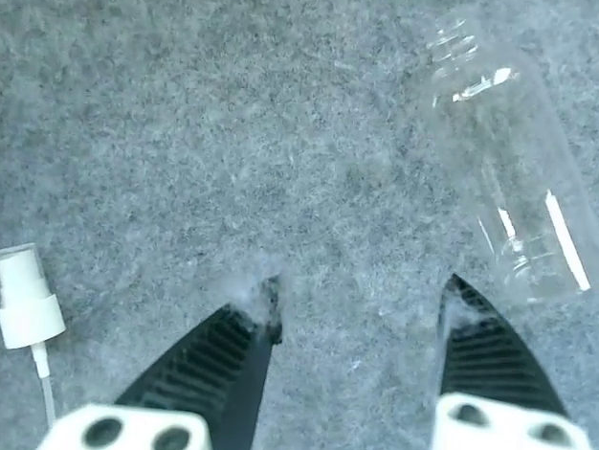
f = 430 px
Give me the range from the camera to point (x=173, y=441).
Answer: 7.3 cm.
Could you tell me how far apart point (x=422, y=387) and point (x=13, y=33) really are?
Answer: 23.3 cm.
What depth does the camera see point (x=204, y=315) at?
Answer: 19.5 cm.
Give the 3D distance separating point (x=414, y=123) and point (x=197, y=187).
Answer: 9.6 cm.
What is the depth value of point (x=414, y=123)?
Answer: 18.2 cm.
the depth at point (x=422, y=387)?
Answer: 20.1 cm.
